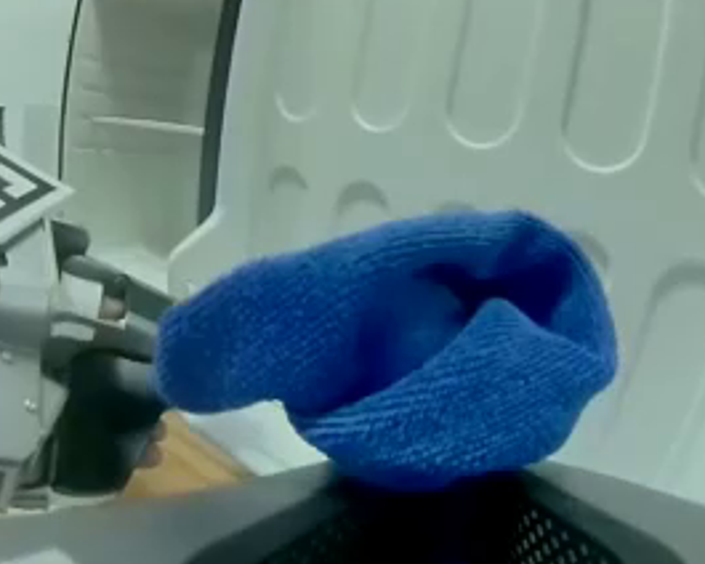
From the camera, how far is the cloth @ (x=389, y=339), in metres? Estimated at 0.076 metres.
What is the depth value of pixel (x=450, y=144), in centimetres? 19.6 centimetres, roughly.
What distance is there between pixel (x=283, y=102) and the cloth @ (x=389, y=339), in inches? About 9.0 inches, straight-line.
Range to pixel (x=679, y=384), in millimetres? 152 millimetres, roughly.
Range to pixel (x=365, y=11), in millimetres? Its depth is about 209 millimetres.
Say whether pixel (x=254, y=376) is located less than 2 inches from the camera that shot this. no
